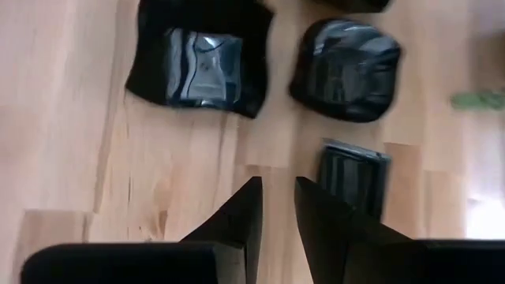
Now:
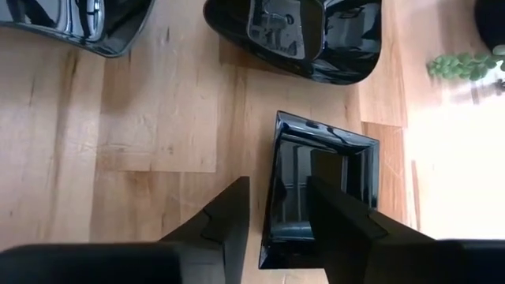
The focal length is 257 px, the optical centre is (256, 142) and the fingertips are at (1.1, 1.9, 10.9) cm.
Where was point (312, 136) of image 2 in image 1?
[343, 152]
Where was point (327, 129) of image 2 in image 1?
[353, 149]
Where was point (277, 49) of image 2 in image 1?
[329, 100]
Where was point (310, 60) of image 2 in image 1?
[347, 106]
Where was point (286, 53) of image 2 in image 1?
[334, 102]
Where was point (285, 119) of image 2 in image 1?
[327, 143]
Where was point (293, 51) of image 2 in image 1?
[339, 100]
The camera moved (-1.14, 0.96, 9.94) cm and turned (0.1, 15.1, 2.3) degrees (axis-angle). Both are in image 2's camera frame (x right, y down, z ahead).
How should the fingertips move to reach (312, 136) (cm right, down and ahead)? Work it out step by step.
Match in image 1: (343, 152)
Lens distortion: small
Corrected for the turn = (343, 152) rotated by (-0.1, -15.1, -2.3) degrees = (273, 150)
Parallax in x = 273 - 312 = -39 px
Pixels from centre = 273 - 256 = 17 px
Depth = (focal length * move right - pixels from centre * move ahead) / parallax = (257 * (-1.14) - 17 * 9.94) / (-39) = (-292.98 - 168.98) / (-39) = -461.96 / (-39) = 11.8 cm
Right of the camera = (x - centre x) * depth / focal length = (312 - 256) * 11.8 / 257 = 2.6 cm
Down from the camera = (y - centre y) * depth / focal length = (136 - 142) * 11.8 / 257 = -0.3 cm
From the fingertips = (right, down, depth) - fingertips = (2.6, -0.3, 11.8) - (1.1, 1.9, 10.9) = (1.5, -2.2, 0.9) cm
Is that point where the fingertips would close? no
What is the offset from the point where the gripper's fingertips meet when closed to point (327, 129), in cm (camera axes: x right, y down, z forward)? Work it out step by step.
Match in image 1: (353, 149)
Lens distortion: small
Corrected for the turn = (353, 149) rotated by (-0.1, -15.1, -2.3) degrees = (281, 147)
Parallax in x = 281 - 327 = -46 px
Pixels from centre = 281 - 256 = 25 px
Depth = (focal length * move right - pixels from centre * move ahead) / parallax = (257 * (-1.14) - 25 * 9.94) / (-46) = (-292.98 - 248.5) / (-46) = -541.48 / (-46) = 11.8 cm
Right of the camera = (x - centre x) * depth / focal length = (327 - 256) * 11.8 / 257 = 3.3 cm
Down from the camera = (y - centre y) * depth / focal length = (129 - 142) * 11.8 / 257 = -0.6 cm
From the fingertips = (right, down, depth) - fingertips = (3.3, -0.6, 11.8) - (1.1, 1.9, 10.9) = (2.2, -2.5, 0.9) cm
Is that point where the fingertips would close? no
